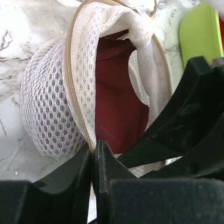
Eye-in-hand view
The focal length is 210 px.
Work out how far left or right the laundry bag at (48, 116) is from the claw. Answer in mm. 31 mm left
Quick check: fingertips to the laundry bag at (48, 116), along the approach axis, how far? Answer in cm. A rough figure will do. Approximately 1 cm
